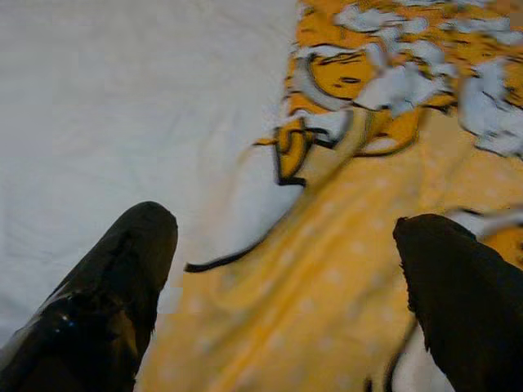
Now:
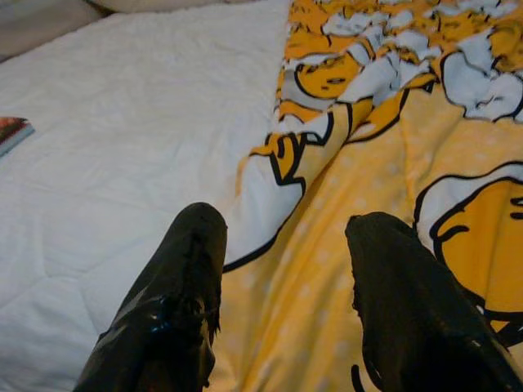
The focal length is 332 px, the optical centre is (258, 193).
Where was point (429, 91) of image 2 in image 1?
[447, 114]
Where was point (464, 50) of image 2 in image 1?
[480, 75]
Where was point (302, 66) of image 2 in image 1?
[314, 56]
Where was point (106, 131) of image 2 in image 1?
[91, 87]
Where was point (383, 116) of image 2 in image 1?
[400, 131]
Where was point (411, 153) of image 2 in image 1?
[426, 178]
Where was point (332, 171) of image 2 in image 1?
[347, 184]
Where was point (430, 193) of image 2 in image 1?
hidden
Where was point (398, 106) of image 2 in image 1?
[415, 123]
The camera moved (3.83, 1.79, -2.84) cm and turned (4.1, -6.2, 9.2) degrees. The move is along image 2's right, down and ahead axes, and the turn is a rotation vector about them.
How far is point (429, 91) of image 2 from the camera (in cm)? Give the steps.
In image 1: (447, 114)
Lens distortion: small
Corrected for the turn = (447, 114) rotated by (-4.1, 6.2, -9.2) degrees = (479, 101)
Disparity in x = 479 - 429 = 50 px
Pixels from centre = 479 - 258 = 221 px
Depth = (focal length × move right - pixels from centre × move ahead) / disparity = (332 × 3.83 - 221 × (-2.84)) / 50 = (1271.56 - (-627.64)) / 50 = 1899.2 / 50 = 38.0 cm
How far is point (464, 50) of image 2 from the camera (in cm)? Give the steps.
In image 1: (480, 75)
Lens distortion: small
Corrected for the turn = (480, 75) rotated by (-4.1, 6.2, -9.2) degrees = (507, 55)
Disparity in x = 507 - 464 = 43 px
Pixels from centre = 507 - 258 = 249 px
Depth = (focal length × move right - pixels from centre × move ahead) / disparity = (332 × 3.83 - 249 × (-2.84)) / 43 = (1271.56 - (-707.16)) / 43 = 1978.72 / 43 = 46.0 cm
